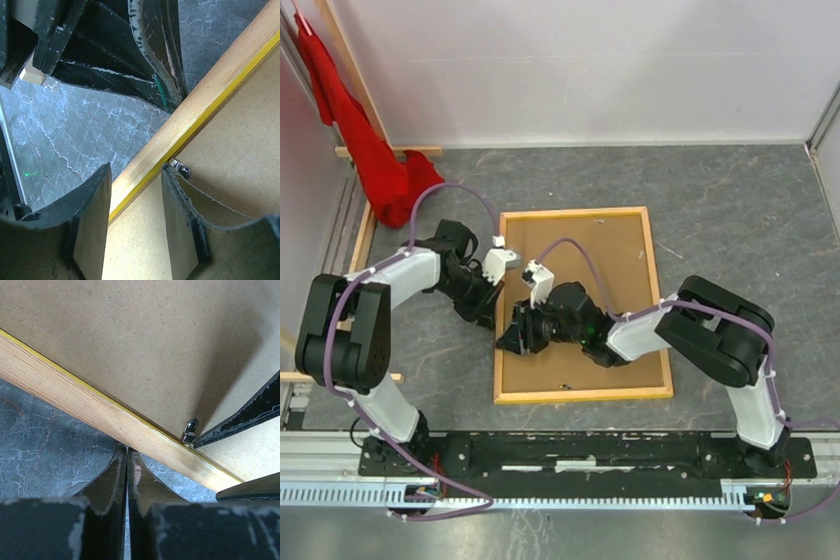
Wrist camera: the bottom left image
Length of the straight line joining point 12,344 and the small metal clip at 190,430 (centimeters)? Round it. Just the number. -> 11
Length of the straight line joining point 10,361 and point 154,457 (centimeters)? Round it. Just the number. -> 9
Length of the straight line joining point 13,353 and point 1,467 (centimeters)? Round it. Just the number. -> 7
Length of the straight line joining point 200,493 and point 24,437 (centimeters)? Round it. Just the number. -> 14
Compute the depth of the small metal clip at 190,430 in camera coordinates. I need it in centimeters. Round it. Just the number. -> 15
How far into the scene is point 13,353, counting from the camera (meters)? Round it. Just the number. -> 0.09
